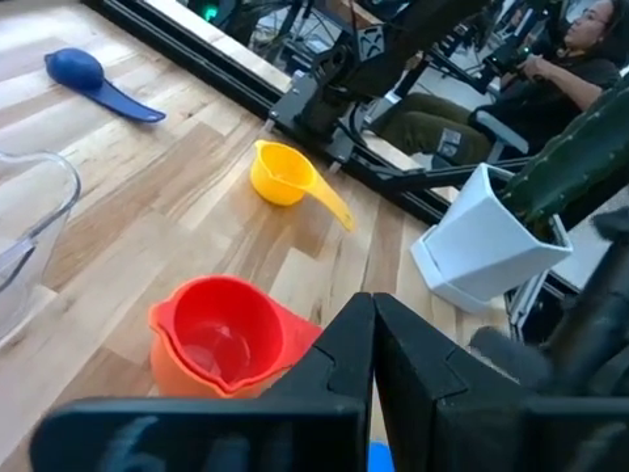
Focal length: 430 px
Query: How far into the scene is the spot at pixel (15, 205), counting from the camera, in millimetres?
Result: 330
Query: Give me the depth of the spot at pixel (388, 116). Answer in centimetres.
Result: 202.7
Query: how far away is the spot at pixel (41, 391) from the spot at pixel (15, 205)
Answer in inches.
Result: 6.0
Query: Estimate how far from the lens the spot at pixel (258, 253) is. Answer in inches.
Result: 16.6
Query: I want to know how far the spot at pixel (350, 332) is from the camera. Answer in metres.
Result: 0.080
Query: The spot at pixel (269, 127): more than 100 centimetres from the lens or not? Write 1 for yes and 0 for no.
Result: 0
